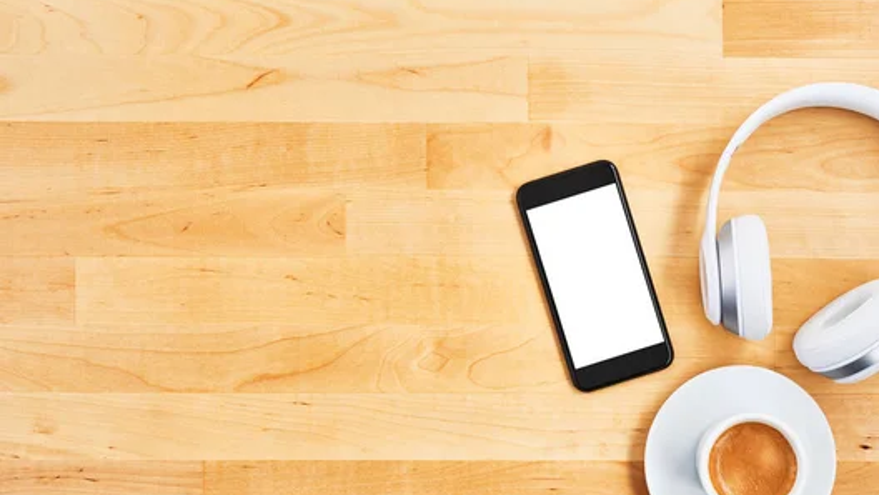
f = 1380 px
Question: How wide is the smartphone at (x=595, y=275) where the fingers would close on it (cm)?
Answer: About 6.7 centimeters.

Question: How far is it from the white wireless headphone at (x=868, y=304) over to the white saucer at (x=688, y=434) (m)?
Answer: About 0.138 meters.

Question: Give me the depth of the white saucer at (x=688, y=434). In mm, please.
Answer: About 874 millimeters.

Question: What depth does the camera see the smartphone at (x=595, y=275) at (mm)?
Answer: About 887 millimeters.

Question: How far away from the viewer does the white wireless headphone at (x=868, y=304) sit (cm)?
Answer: About 82.9 centimeters.

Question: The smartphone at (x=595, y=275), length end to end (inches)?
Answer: About 5.5 inches.

